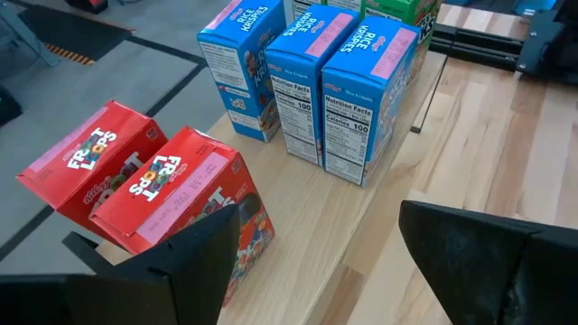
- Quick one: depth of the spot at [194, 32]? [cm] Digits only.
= 235.6
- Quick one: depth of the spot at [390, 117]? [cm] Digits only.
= 24.1
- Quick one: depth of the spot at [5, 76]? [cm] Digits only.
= 226.9
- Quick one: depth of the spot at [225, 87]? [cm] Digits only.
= 27.1
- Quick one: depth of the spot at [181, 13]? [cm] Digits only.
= 256.3
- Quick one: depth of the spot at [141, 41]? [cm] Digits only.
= 237.3
